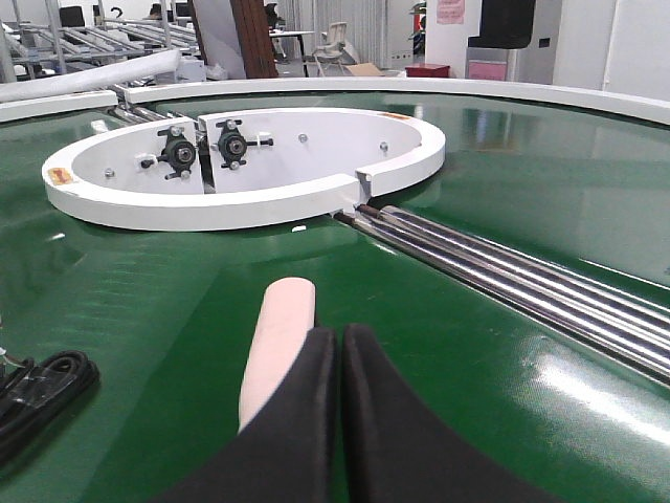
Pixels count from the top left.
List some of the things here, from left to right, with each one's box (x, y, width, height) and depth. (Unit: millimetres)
white tube: [0, 49, 180, 53]; 1882 mm
black plastic part: [157, 129, 40, 50]; 1038 mm
pale pink block: [239, 278, 76, 153]; 353 mm
metal rod: [340, 206, 330, 179]; 410 mm

